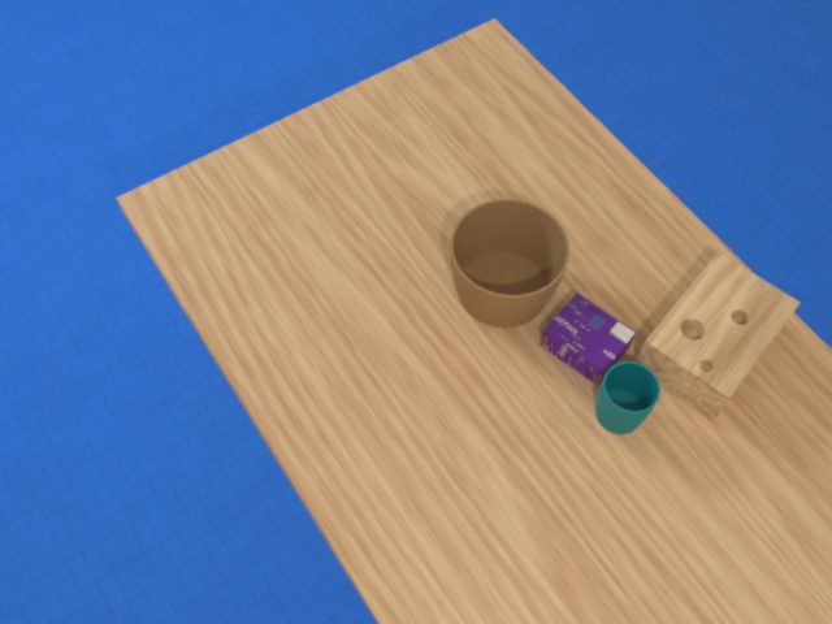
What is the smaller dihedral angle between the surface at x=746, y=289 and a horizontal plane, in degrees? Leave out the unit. 0
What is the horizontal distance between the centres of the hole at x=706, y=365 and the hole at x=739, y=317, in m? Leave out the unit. 0.066
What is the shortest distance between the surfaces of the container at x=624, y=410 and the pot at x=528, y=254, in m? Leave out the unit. 0.093
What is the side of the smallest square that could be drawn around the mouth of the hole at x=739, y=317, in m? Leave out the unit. 0.016
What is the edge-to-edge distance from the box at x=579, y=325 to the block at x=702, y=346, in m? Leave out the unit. 0.014
